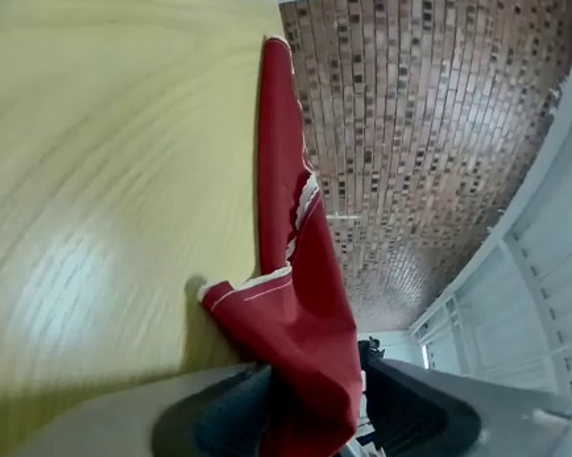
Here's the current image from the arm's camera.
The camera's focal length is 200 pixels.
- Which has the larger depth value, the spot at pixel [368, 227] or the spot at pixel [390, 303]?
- The spot at pixel [390, 303].
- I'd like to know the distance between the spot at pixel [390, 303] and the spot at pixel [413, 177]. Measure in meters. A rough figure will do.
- Around 2.4 m.
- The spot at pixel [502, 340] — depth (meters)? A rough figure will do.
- Around 1.3 m.
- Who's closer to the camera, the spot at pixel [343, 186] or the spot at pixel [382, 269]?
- The spot at pixel [343, 186].
